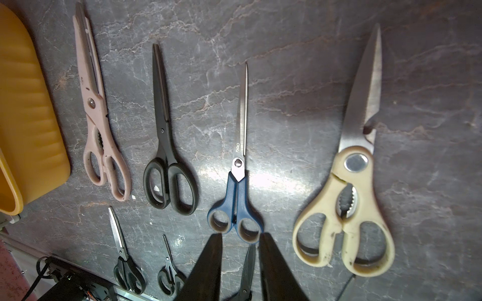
1. Where is the black-handled scissors at (x=164, y=163) left-right relative to the gripper fingers, and how far?
1. right: 0.086 m 2. left: 0.086 m
2.
2. find the forward offset of the blue scissors at (x=240, y=213) from the fingertips along the approach axis
1. 0.038 m 2. 0.020 m 3. 0.071 m
3.
3. Given the gripper's current pointing direction, how far ahead of the fingertips is the black-handled scissors at (x=164, y=163)?
1. 0.104 m 2. 0.057 m 3. 0.017 m 4. 0.032 m
1.
